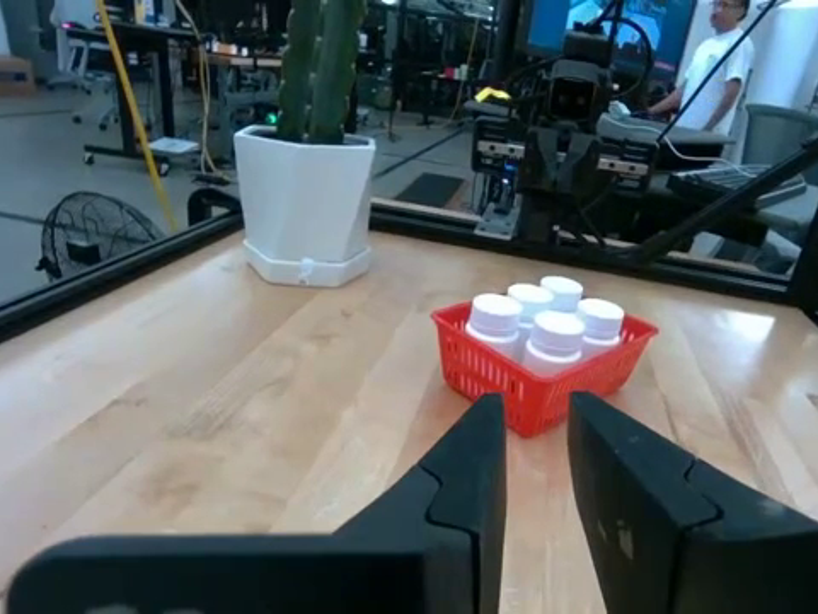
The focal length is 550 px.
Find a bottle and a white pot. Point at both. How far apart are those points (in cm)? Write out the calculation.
Bottle: at (554, 347), depth ≈ 37.8 cm
White pot: at (304, 181), depth ≈ 51.1 cm
Offset across the image ≈ 25.9 cm
Depth offset = 51.1 − 37.8 = 13.3 cm
Distance = √(offset across the image² + depth offset²) = √(25.9² + 13.3²) = 29.1 cm
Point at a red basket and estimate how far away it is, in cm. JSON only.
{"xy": [483, 372], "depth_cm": 38.4}
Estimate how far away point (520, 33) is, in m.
1.101
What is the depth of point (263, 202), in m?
0.526
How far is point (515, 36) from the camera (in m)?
1.104
